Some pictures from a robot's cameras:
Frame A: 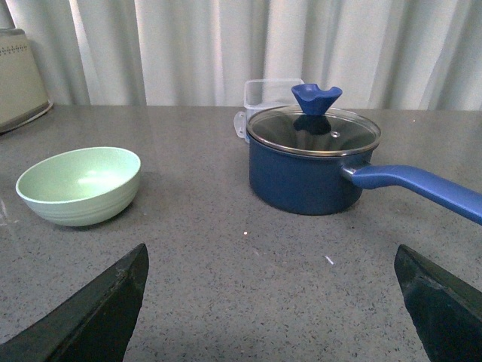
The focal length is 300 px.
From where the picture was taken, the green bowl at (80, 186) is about 0.406 metres away.
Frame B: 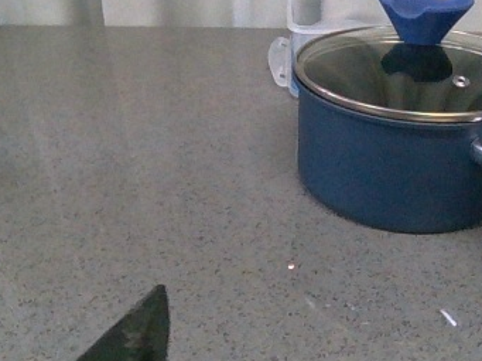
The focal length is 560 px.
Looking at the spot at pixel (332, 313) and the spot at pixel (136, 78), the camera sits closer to the spot at pixel (332, 313).
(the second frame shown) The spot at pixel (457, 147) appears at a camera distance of 0.327 metres.
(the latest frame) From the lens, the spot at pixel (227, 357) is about 0.289 metres away.
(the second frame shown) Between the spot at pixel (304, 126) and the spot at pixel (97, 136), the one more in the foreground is the spot at pixel (304, 126).
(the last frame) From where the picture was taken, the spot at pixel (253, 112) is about 0.541 metres away.
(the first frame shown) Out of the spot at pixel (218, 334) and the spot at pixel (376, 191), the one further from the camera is the spot at pixel (376, 191).
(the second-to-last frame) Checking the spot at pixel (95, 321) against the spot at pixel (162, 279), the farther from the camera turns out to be the spot at pixel (162, 279).
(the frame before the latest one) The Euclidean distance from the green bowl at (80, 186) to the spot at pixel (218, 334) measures 0.286 metres.
